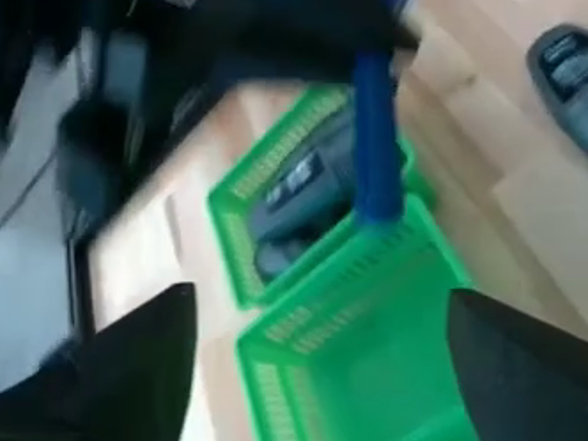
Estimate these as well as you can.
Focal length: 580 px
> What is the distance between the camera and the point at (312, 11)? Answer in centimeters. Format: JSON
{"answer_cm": 15.1}
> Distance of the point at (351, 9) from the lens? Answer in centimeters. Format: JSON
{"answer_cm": 15.1}
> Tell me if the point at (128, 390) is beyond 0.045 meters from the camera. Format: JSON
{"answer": true}
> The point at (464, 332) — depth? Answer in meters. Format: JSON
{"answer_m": 0.100}
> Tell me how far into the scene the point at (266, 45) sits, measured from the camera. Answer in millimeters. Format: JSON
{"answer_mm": 168}
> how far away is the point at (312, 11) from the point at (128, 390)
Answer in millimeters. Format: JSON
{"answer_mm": 115}
